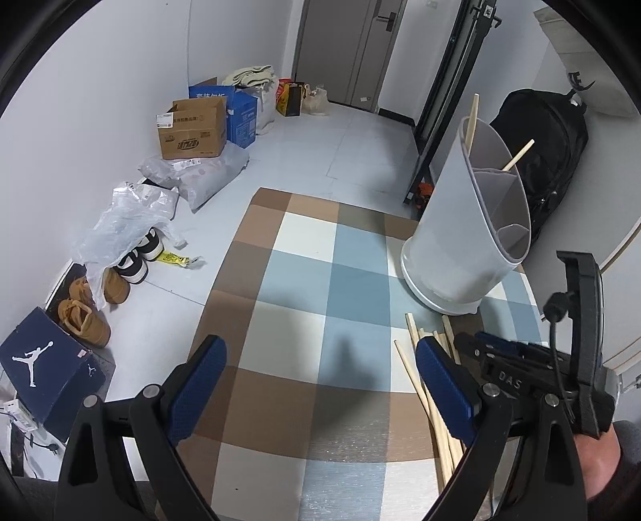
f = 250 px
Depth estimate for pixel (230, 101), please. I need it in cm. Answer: 85.1 centimetres
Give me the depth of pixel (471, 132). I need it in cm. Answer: 13.0 centimetres
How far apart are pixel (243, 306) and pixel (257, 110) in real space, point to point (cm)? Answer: 129.8 centimetres
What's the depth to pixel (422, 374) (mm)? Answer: 97 millimetres
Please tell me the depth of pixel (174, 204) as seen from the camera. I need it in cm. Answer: 80.4 centimetres
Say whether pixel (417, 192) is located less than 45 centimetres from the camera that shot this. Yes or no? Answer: No
